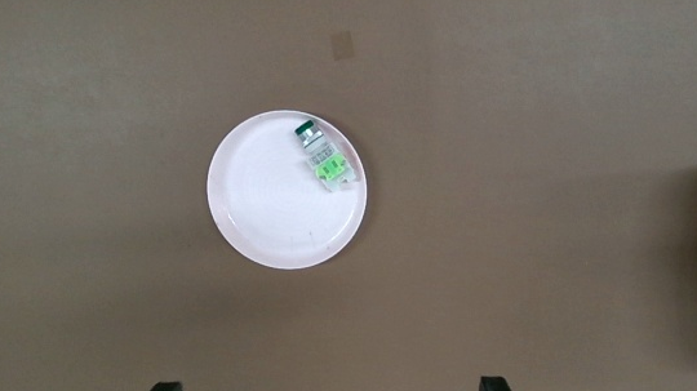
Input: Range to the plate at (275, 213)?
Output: It's 23.4 in away.
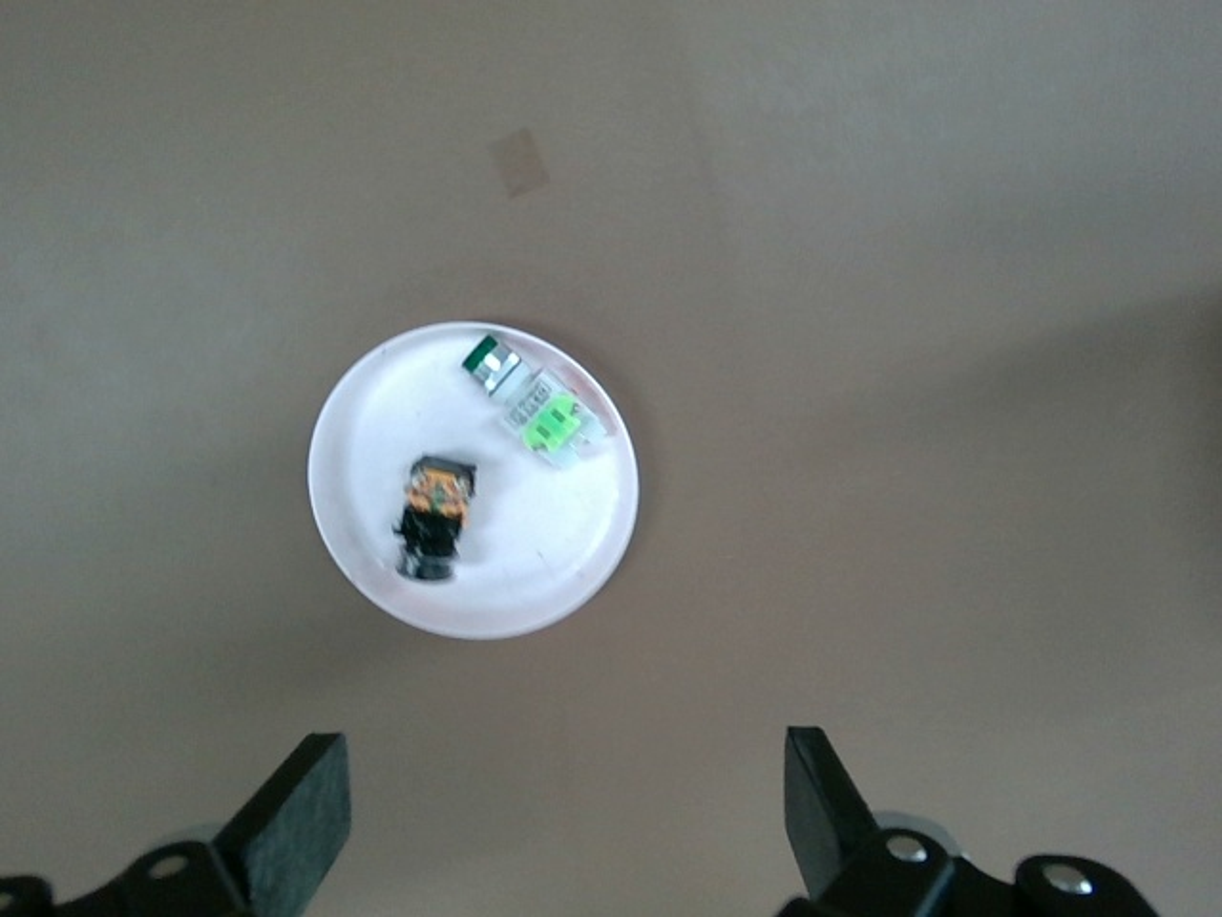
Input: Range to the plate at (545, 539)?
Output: It's 17.4 in away.
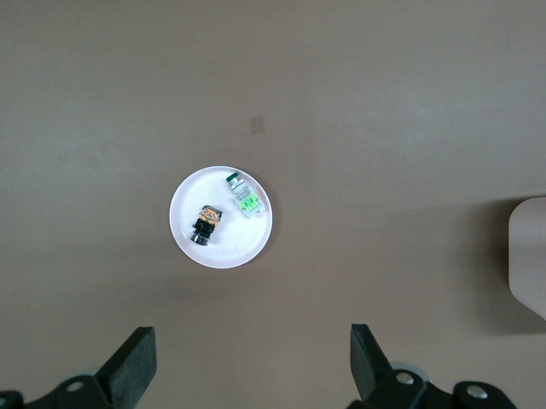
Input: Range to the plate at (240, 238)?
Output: It's 23.9 in away.
